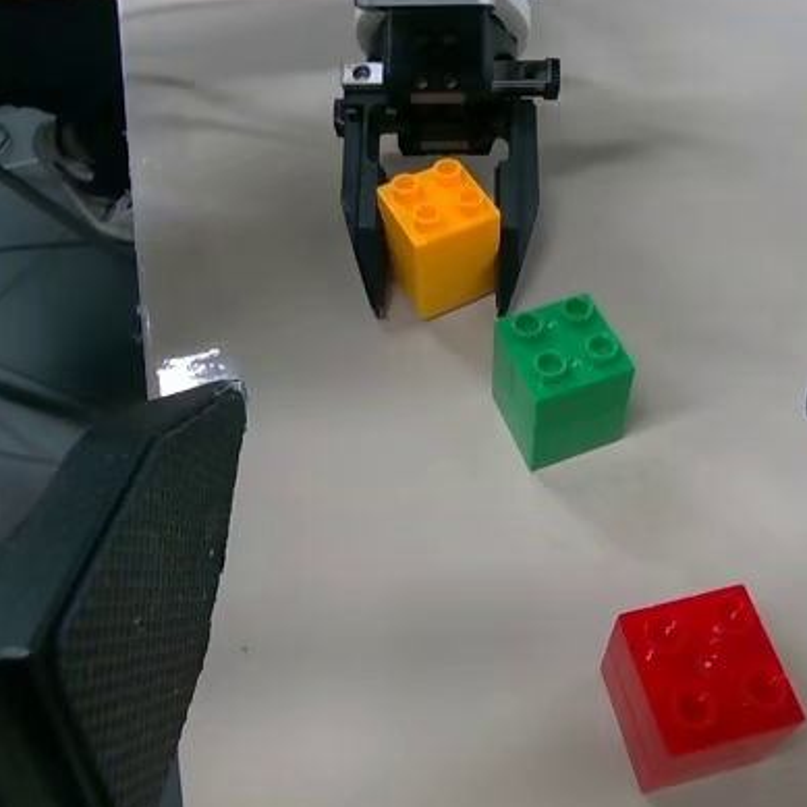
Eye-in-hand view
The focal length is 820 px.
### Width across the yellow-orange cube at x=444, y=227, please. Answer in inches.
Best guess: 1.6 inches.

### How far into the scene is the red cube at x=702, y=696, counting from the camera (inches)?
It's 6.7 inches away.

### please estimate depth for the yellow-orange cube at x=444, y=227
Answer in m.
Roughly 0.265 meters from the viewpoint.

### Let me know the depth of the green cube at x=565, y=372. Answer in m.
0.225 meters from the camera.

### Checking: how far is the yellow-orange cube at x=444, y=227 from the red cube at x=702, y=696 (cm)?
I get 15.5 centimeters.

